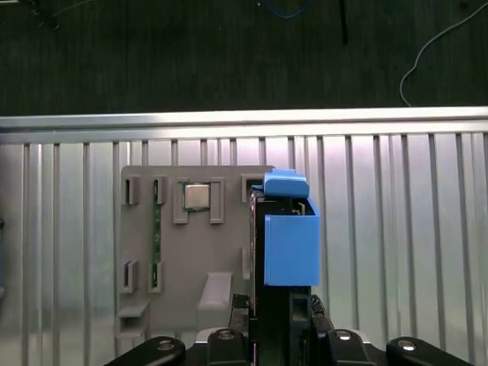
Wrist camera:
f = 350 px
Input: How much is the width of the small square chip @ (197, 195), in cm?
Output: Approximately 3.2 cm.
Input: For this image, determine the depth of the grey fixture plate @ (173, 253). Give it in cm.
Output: It's about 45.6 cm away.
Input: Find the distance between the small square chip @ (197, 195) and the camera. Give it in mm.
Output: Around 452 mm.
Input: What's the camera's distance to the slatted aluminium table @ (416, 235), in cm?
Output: Looks like 47.7 cm.
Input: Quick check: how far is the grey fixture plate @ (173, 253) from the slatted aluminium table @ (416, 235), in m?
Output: Around 0.329 m.
